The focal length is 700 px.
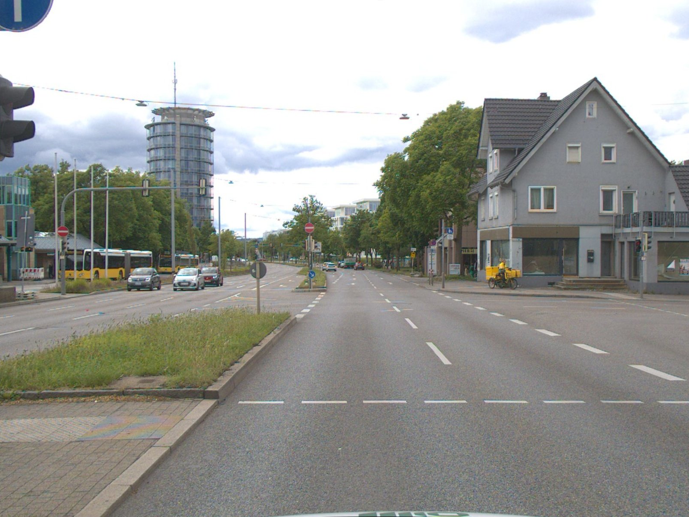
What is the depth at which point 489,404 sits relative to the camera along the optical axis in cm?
774

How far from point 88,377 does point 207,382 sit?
135 cm

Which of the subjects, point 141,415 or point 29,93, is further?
point 141,415

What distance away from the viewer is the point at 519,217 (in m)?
41.5

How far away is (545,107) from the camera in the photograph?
46191mm

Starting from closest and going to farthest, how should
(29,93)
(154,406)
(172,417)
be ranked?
1. (29,93)
2. (172,417)
3. (154,406)

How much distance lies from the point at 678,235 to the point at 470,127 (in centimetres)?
2387

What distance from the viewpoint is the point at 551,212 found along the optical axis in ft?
136

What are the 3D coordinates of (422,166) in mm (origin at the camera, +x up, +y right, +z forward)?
(7420, 6579, 58485)

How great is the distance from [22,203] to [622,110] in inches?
2003

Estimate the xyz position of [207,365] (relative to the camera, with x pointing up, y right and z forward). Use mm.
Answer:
(-1277, -1706, 8766)

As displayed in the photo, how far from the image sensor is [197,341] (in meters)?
10.5

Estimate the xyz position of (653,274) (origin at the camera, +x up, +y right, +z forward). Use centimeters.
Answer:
(-83, 1688, 3728)

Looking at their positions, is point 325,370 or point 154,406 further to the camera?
point 325,370

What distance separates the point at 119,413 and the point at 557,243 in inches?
1479

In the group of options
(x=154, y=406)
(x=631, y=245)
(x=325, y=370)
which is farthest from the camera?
(x=631, y=245)

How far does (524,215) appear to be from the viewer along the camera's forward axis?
136 ft

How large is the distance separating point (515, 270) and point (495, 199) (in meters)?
8.48

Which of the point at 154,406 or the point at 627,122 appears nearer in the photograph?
the point at 154,406

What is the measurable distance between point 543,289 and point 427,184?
21.3m

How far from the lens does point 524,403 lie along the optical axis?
25.7 ft

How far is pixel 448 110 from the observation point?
2472 inches

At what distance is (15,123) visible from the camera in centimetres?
573
